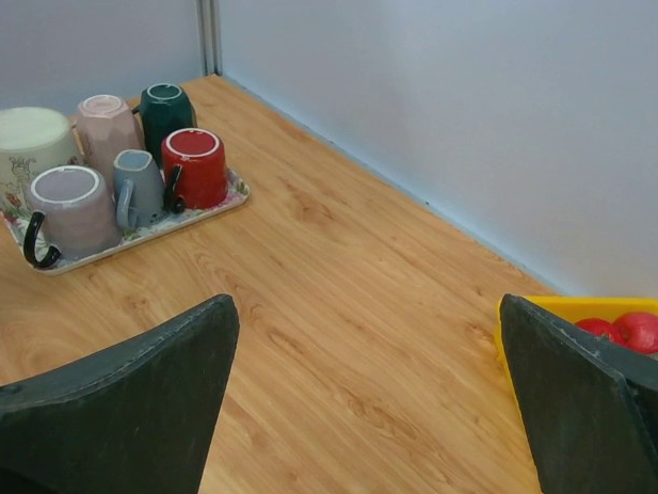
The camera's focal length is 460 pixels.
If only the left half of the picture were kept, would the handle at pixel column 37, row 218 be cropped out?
No.
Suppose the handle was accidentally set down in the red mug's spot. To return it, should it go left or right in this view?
Left.
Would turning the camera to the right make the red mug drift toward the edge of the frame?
Yes.
